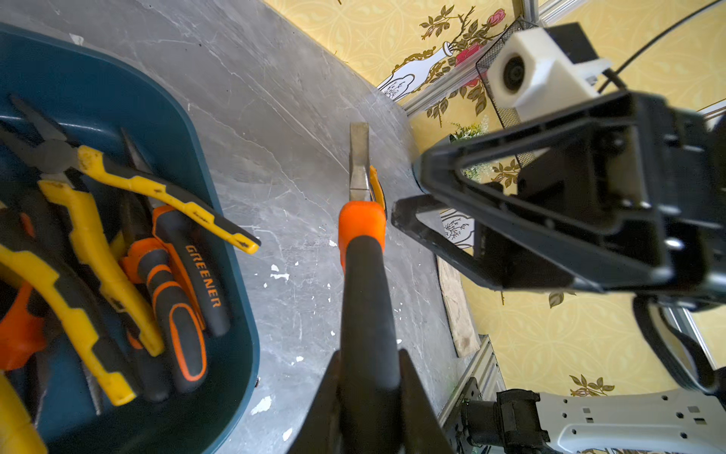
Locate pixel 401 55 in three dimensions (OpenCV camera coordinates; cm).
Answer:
(9.7, -40.7, 67.6)

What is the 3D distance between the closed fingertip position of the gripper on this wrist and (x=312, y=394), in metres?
0.22

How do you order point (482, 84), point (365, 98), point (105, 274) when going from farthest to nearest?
point (482, 84) > point (365, 98) > point (105, 274)

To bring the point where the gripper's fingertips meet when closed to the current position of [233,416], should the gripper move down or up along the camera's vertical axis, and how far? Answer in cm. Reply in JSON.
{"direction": "down", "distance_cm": 6.2}

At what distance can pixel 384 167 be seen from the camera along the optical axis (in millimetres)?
580

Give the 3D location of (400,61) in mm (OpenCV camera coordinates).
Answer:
(95, -402, 688)

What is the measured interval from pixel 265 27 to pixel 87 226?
1.270 ft

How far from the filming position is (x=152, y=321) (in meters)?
0.16

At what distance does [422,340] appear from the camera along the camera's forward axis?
469 millimetres

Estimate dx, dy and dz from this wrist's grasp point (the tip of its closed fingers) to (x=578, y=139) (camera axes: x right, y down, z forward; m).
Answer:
(0.089, -0.082, 0.011)

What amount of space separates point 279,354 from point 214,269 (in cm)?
11.9

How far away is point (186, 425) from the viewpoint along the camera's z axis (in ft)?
0.55

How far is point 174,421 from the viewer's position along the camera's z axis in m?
0.17

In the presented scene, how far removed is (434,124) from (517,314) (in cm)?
59.7

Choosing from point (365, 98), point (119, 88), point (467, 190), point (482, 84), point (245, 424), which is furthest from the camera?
point (482, 84)

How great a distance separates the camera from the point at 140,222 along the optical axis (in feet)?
0.58

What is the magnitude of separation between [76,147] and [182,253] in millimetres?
88

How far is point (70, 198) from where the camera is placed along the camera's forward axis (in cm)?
15.5

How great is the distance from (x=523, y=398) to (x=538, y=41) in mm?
508

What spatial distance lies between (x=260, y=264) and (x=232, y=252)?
90 millimetres

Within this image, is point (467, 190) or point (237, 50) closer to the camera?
point (467, 190)

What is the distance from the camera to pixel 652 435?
0.973ft

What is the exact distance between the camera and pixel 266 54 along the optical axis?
0.39m

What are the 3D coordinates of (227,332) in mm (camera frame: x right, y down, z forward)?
(-100, 77, 184)

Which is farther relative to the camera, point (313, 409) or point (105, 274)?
point (105, 274)

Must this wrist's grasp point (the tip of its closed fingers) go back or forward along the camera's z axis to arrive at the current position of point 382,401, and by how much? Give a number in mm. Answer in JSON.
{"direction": "back", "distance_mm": 29}

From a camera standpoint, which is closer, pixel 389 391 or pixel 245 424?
pixel 389 391
